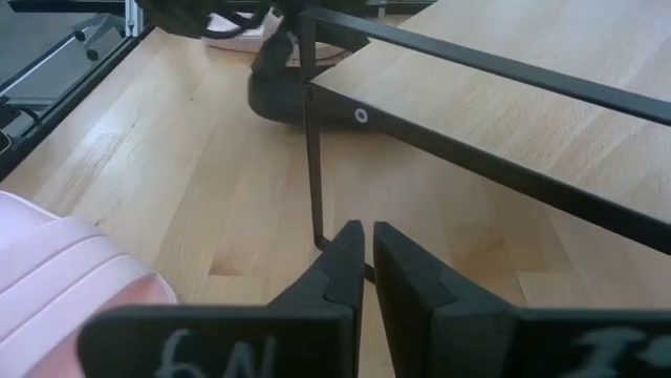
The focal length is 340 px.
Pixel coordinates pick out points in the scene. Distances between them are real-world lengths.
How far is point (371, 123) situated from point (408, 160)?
0.210 meters

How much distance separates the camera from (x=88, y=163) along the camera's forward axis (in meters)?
0.352

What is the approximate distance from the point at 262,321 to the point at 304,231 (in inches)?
10.09

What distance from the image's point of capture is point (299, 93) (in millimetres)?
327

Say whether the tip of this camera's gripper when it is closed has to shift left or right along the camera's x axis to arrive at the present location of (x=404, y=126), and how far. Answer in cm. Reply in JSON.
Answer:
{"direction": "right", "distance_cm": 2.0}

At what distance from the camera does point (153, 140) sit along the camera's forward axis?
1.238 ft

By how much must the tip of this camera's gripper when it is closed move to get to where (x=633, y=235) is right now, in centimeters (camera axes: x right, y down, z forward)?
(9.3, -0.2, 0.8)

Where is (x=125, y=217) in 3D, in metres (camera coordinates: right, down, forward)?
(-0.185, 0.027, 0.301)

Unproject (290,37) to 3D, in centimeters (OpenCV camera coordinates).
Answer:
(-4.2, -14.3, 32.5)

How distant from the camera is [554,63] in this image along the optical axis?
18.9 centimetres

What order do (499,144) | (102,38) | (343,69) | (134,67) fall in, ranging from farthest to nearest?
(102,38) > (134,67) > (343,69) > (499,144)

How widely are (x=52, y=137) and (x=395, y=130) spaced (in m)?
0.417

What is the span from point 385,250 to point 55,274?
209 millimetres

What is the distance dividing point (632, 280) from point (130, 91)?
0.571 m

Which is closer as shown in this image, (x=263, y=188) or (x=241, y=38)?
(x=263, y=188)

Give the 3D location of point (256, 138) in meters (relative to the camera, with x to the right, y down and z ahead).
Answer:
(-0.087, -0.054, 0.378)

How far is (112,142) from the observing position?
0.377 m

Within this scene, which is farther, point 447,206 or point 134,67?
point 134,67

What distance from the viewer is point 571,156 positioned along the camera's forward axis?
0.439 feet

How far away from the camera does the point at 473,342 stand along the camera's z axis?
46 mm

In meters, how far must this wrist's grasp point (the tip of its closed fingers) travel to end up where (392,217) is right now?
0.206

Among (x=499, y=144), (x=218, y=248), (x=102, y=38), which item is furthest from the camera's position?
(x=102, y=38)

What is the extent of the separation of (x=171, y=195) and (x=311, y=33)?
0.229 metres

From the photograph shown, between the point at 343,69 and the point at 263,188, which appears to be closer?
the point at 343,69

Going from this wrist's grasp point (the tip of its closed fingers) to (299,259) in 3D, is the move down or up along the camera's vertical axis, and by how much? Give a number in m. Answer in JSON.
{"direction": "down", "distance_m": 0.038}

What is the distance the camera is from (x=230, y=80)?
466mm

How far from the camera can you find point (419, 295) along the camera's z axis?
0.066 metres
